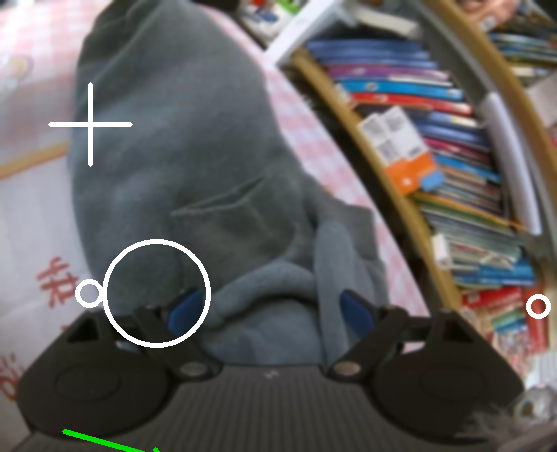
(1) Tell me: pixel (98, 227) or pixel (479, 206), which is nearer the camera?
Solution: pixel (98, 227)
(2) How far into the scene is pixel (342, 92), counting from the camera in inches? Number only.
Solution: 16.3
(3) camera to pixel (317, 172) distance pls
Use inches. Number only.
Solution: 13.1
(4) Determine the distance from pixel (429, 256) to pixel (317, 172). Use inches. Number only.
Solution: 9.7
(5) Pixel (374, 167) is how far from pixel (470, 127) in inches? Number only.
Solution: 7.9
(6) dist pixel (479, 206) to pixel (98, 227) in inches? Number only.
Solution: 20.9
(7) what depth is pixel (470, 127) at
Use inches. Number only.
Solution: 12.5
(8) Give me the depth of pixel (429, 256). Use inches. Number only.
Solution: 15.1
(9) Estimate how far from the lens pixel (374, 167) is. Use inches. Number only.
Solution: 15.9
